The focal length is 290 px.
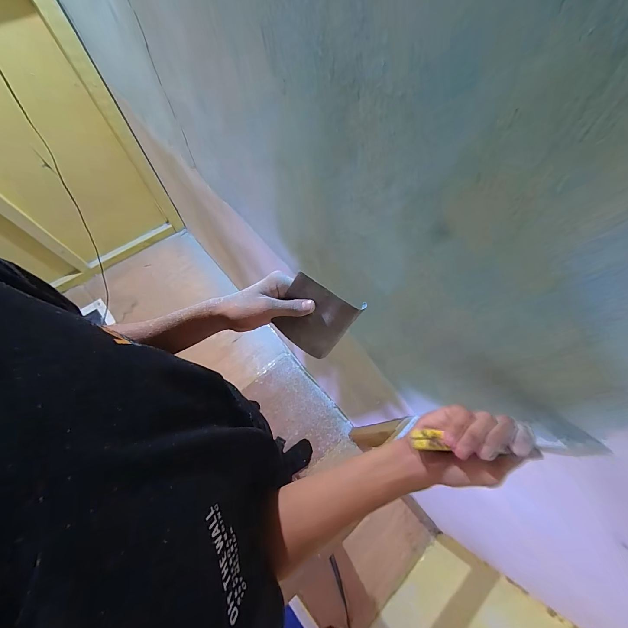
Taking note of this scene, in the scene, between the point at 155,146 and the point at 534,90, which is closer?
the point at 534,90

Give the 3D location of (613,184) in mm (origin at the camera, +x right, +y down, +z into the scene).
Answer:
(173, -75, 167)

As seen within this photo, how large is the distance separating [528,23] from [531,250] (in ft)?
0.46

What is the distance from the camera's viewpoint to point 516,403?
356 millimetres

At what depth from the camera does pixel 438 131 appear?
0.762ft

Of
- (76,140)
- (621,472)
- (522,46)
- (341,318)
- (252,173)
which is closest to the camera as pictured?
(522,46)

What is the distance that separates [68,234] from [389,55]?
2031 millimetres

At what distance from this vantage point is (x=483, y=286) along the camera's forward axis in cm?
28.3

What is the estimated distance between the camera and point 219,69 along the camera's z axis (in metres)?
0.83

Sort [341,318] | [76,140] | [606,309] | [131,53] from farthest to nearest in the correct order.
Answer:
[76,140]
[131,53]
[341,318]
[606,309]

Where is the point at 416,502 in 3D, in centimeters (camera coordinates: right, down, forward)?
(47.8, 88.0, 135.2)

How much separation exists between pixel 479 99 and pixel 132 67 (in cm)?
113.4

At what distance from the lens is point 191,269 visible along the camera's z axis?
1892 millimetres

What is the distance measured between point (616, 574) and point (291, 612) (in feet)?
3.69

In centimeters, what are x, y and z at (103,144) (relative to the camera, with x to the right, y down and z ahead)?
(-94.3, -76.1, 129.6)

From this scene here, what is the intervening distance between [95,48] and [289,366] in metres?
1.48

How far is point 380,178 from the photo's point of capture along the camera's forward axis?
30.6cm

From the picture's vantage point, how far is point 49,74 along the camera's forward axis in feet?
3.43

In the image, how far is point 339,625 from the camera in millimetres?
1135

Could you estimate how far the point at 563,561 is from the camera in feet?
2.48

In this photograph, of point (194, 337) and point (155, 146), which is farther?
point (155, 146)

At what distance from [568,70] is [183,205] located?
1.88 meters
